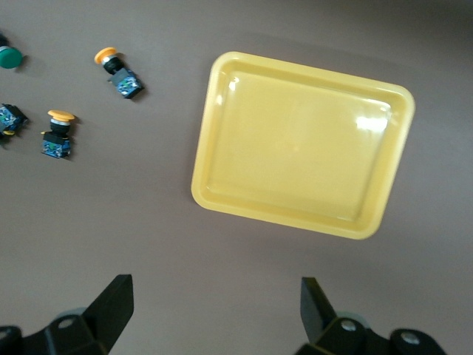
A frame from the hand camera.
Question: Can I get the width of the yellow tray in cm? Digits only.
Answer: 33.8

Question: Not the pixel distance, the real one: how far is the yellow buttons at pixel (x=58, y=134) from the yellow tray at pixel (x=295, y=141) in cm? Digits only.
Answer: 41.6

